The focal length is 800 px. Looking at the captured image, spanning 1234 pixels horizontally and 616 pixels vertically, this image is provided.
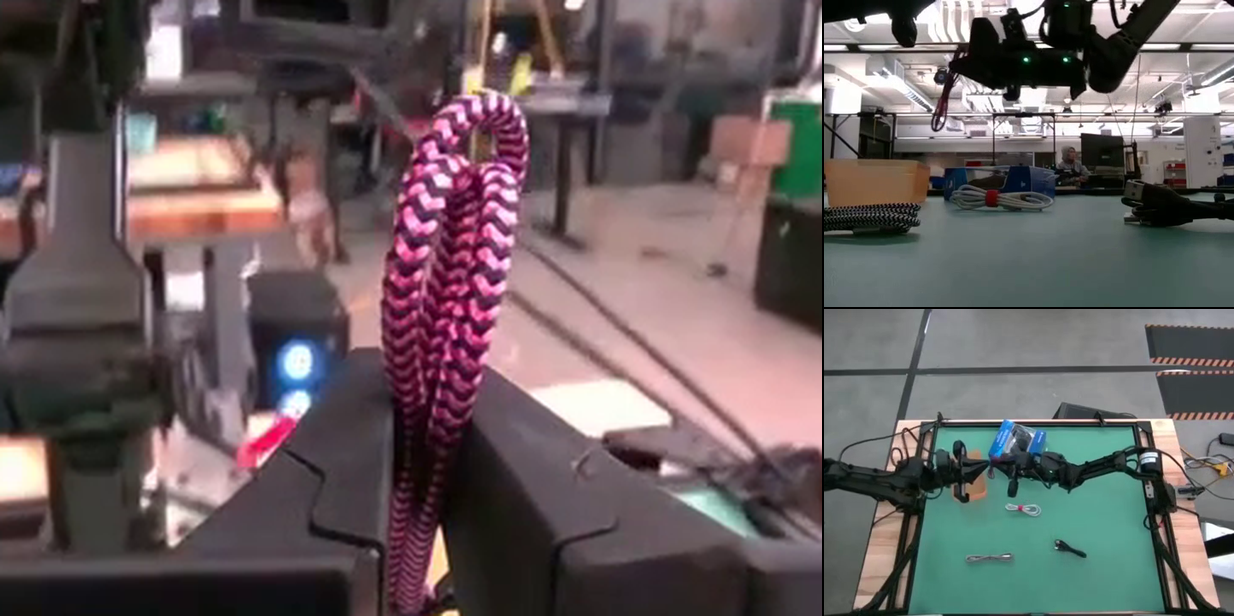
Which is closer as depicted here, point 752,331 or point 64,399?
point 64,399

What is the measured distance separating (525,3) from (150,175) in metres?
3.152

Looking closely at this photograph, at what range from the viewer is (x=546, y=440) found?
78 millimetres

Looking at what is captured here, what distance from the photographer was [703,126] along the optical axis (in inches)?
196.01

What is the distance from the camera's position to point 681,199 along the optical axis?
5228 mm

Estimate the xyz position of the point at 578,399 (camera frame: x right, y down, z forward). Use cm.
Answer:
(12.6, 6.9, 62.4)

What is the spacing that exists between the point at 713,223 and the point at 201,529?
4.879 metres

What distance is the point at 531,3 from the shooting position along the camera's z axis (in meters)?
4.355

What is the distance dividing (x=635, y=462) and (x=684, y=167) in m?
4.869

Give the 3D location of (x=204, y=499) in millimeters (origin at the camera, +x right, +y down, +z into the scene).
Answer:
(-118, 108, 450)

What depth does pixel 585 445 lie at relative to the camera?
7.9cm

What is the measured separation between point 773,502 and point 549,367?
2273mm

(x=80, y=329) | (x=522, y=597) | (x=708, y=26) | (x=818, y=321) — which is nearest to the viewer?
(x=522, y=597)

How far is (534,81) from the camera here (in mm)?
3989

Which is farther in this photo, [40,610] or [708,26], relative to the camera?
[708,26]

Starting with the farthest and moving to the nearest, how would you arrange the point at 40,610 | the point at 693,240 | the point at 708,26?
the point at 708,26 > the point at 693,240 > the point at 40,610

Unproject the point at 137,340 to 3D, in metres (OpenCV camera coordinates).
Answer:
(-0.133, 0.016, 0.379)

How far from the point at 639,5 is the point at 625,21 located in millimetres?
121

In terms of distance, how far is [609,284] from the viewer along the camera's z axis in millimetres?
3589

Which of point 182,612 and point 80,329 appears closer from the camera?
point 182,612

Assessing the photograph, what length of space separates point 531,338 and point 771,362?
0.798m

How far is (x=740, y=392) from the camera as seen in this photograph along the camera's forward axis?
2.555 metres

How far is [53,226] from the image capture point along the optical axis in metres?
0.370
